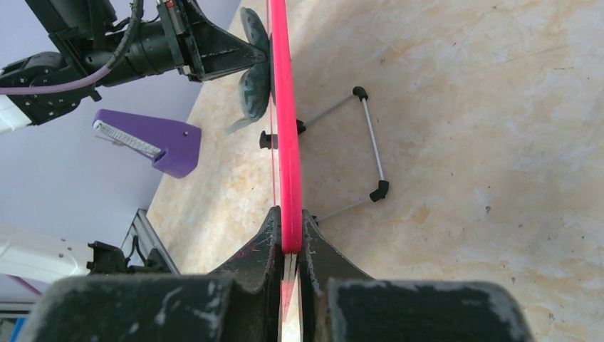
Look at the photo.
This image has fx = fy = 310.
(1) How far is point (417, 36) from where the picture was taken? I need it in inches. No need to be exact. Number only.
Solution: 14
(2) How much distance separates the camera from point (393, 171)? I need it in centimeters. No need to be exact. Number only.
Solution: 33
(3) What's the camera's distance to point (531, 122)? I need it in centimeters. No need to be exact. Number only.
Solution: 25
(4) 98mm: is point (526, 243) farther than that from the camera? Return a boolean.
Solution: true
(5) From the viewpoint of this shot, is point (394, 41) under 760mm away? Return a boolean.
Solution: true
